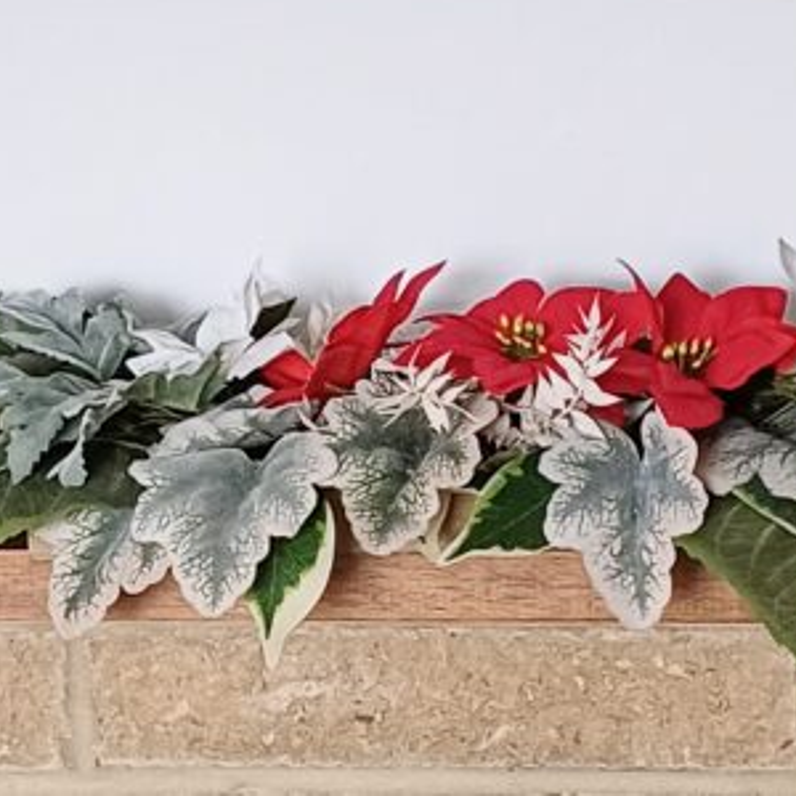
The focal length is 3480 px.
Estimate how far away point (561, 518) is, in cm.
137.4
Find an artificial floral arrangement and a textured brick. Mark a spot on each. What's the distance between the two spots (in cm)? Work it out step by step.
Artificial floral arrangement: at (508, 447), depth ≈ 142.7 cm
Textured brick: at (447, 699), depth ≈ 142.9 cm
Offset across the image ≈ 10.7 cm
Depth offset = 142.9 − 142.7 = 0.2 cm
Straight-line distance = √(offset across the image² + depth offset²) = √(10.7² + 0.2²) = 10.7 cm
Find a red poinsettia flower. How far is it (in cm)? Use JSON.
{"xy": [524, 332], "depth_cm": 145.2}
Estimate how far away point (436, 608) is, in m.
1.41
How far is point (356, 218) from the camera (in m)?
1.53
